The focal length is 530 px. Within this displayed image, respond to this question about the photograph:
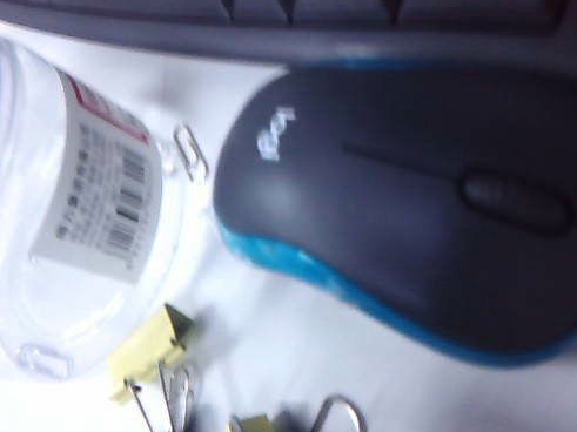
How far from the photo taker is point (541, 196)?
0.308 ft

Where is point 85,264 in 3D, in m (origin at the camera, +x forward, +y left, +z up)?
(0.147, 0.055, -0.013)

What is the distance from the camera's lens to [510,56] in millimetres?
112

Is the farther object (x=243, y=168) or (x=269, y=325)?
(x=269, y=325)

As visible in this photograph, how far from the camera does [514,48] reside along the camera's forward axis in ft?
0.368

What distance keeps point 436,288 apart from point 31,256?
99 millimetres

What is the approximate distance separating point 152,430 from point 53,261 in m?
0.053

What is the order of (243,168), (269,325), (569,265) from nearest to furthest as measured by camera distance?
(569,265) → (243,168) → (269,325)

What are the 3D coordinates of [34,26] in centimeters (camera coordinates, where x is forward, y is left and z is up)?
(24.7, 11.7, 8.7)

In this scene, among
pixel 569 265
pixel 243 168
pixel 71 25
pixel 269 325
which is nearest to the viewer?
pixel 569 265

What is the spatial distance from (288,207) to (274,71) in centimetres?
8.0

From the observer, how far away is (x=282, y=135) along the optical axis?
0.113m

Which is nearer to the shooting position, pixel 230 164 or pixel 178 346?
pixel 230 164

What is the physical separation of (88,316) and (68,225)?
0.109ft

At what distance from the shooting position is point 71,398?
0.576 feet

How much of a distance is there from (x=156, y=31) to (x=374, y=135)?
0.116 metres

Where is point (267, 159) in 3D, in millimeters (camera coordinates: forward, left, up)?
(114, 5, 12)

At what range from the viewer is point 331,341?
13.4 centimetres

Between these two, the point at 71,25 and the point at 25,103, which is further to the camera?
the point at 71,25

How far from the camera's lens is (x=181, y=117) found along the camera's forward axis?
19.2cm

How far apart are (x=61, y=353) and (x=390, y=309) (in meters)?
0.114

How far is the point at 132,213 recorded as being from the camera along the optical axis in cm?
15.8

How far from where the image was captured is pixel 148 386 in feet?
0.525
